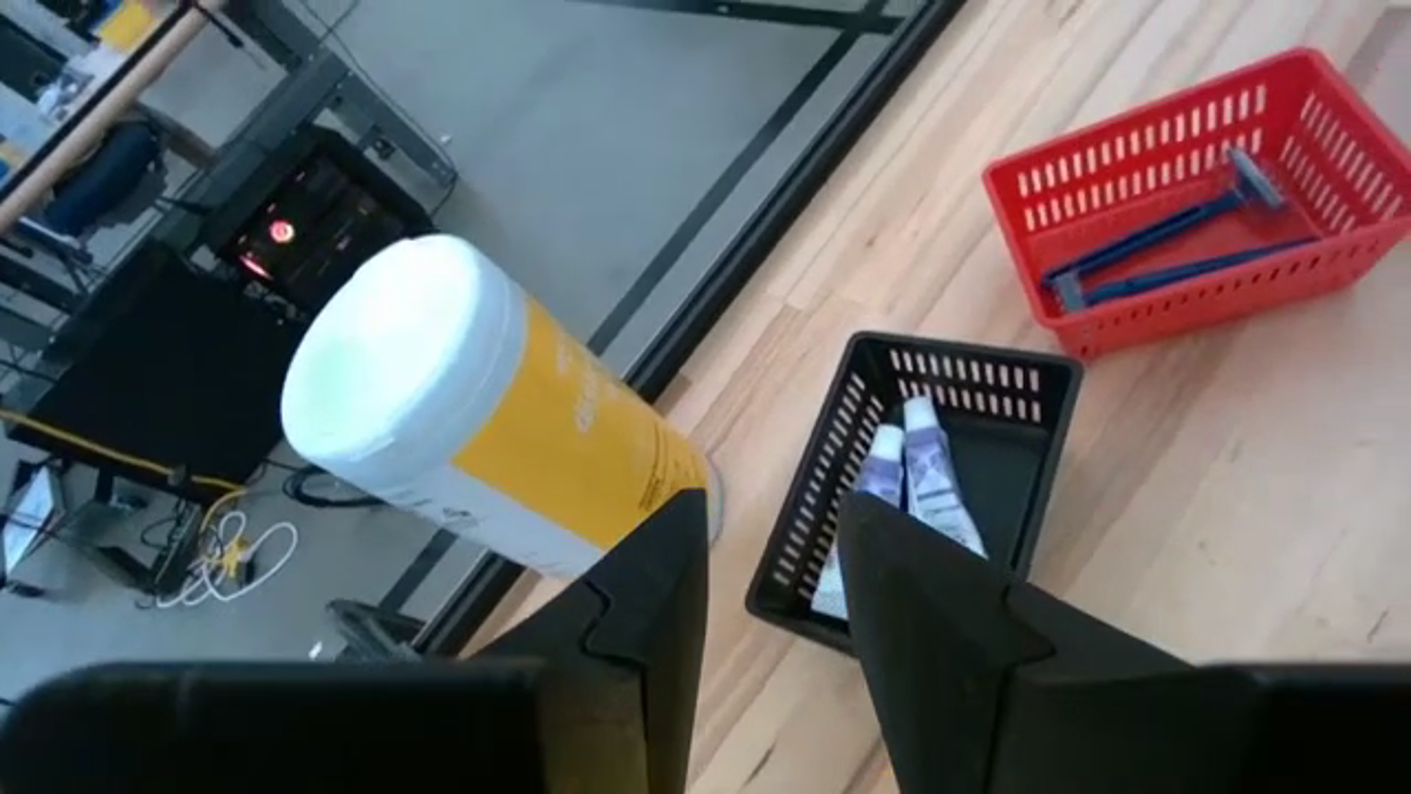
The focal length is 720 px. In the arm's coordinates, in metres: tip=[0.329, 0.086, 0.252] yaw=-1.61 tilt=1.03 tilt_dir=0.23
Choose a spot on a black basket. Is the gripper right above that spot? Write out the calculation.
Black basket: pixel (995, 477)
Where the gripper would land: (984, 776)
Offset right in the image ≈ 0.034 m
Offset up in the image ≈ 0.131 m
Image right, in the arm's axes = (cos(yaw), sin(yaw)) = (cos(-1.61), sin(-1.61)) = (-0.039, -0.999)
Image up, in the arm's axes = (-sin(yaw), cos(yaw)) = (0.999, -0.039)
Move = offset right · image right + offset up · image up = 0.034 · (-0.039, -0.999) + 0.131 · (0.999, -0.039) = (0.130, -0.039) m
New position = tip + move = (0.329, 0.086) + (0.130, -0.039) = (0.459, 0.047) m
Length of the move = √(0.130² + (-0.039)²) = 0.136 m
Lined up (within 0.02 m)? 0.136 ≥ 0.02, so no
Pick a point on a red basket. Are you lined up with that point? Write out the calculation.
Red basket: pixel (1193, 210)
Where the gripper would land: (984, 776)
Offset right in the image ≈ 0.161 m
Offset up in the image ≈ 0.247 m
Image right, in the arm's axes = (cos(yaw), sin(yaw)) = (cos(-1.61), sin(-1.61)) = (-0.039, -0.999)
Image up, in the arm's axes = (-sin(yaw), cos(yaw)) = (0.999, -0.039)
Move = offset right · image right + offset up · image up = 0.161 · (-0.039, -0.999) + 0.247 · (0.999, -0.039) = (0.240, -0.170) m
New position = tip + move = (0.329, 0.086) + (0.240, -0.170) = (0.569, -0.084) m
Length of the move = √(0.240² + (-0.170)²) = 0.294 m
Lined up (within 0.02 m)? 0.294 ≥ 0.02, so no
